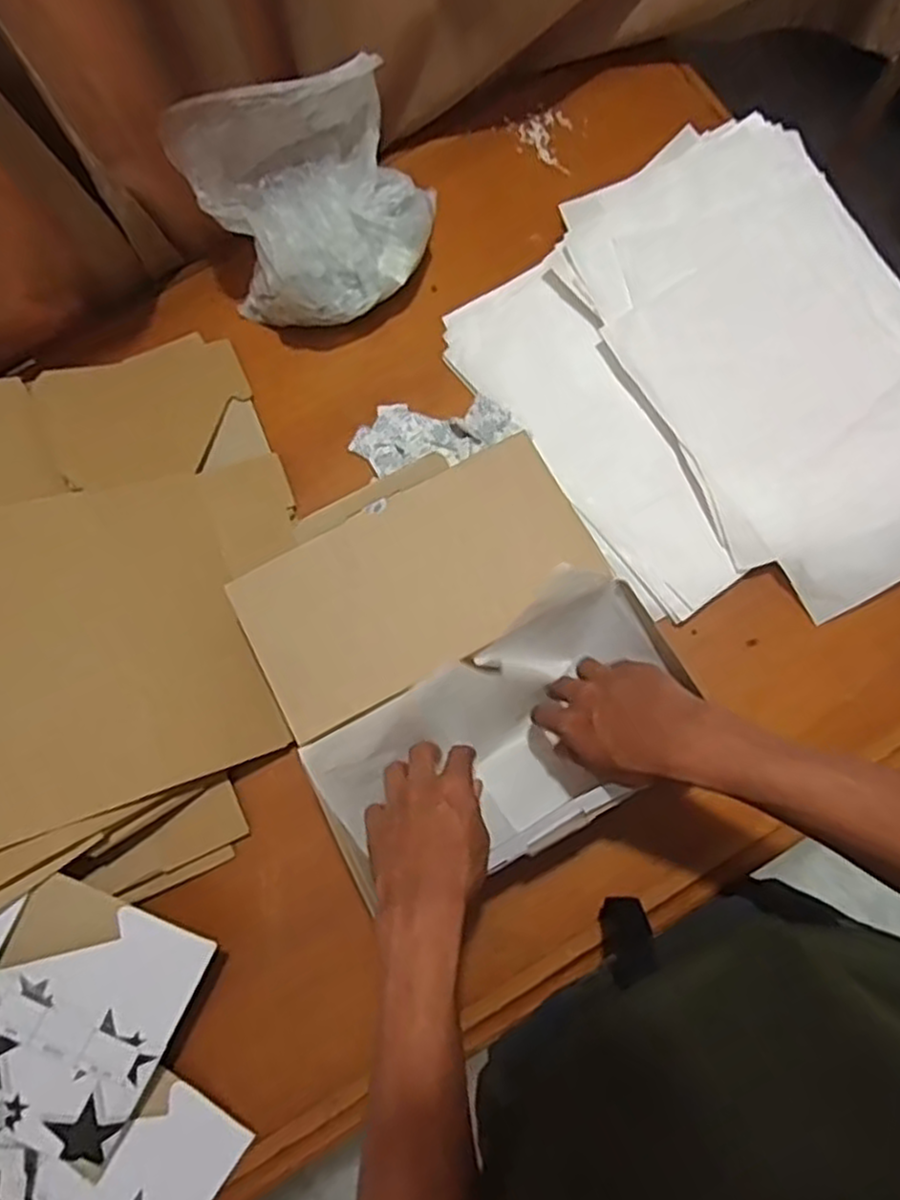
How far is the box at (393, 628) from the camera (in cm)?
61.0
